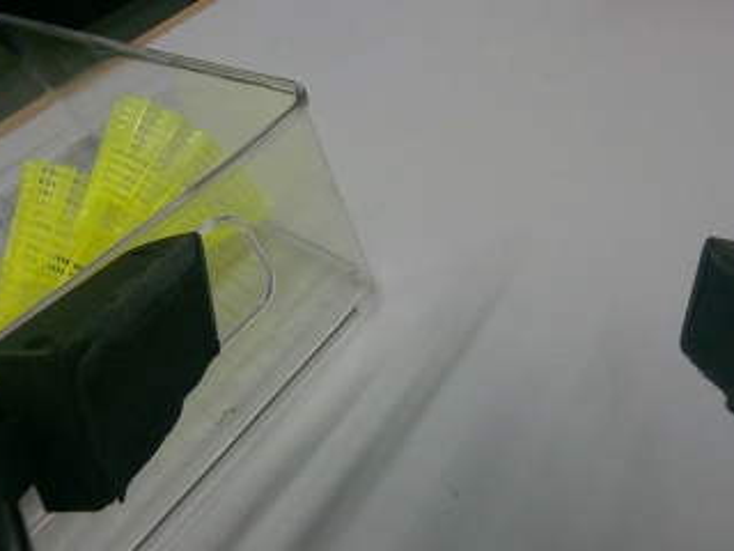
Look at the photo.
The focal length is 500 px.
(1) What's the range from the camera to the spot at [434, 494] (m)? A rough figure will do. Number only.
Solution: 0.13
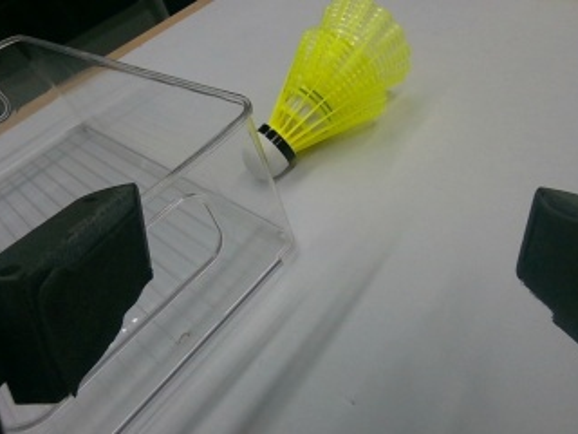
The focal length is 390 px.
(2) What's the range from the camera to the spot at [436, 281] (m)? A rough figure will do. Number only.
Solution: 0.16
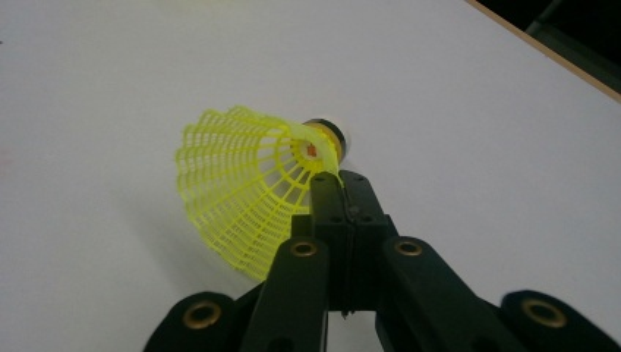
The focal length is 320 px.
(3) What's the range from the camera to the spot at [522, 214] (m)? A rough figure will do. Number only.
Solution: 0.20
